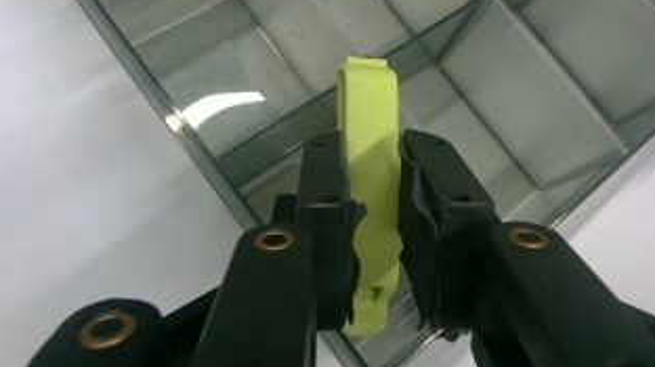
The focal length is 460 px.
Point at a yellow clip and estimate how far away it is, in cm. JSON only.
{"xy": [368, 80], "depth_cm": 9.7}
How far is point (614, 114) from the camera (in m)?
0.183
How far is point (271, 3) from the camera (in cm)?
14.6
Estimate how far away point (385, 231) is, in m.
0.100
